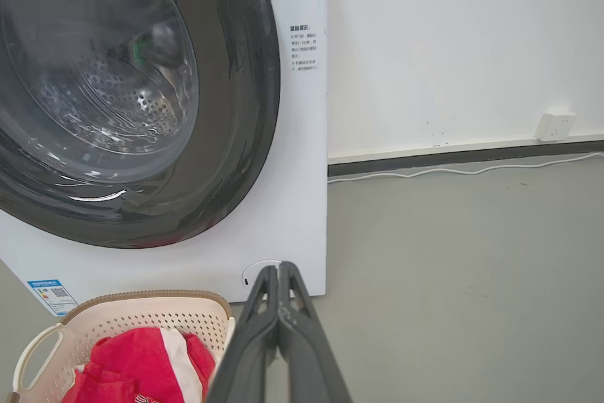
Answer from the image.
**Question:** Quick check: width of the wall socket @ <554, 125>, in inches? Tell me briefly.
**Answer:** In reality, the wall socket @ <554, 125> is 3.5 in wide.

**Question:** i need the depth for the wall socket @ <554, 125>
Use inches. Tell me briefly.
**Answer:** Looking through the camera, the wall socket @ <554, 125> is about 30.7 in away.

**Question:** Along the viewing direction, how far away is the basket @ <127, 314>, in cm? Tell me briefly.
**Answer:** The basket @ <127, 314> appears at a camera distance of 49.9 cm.

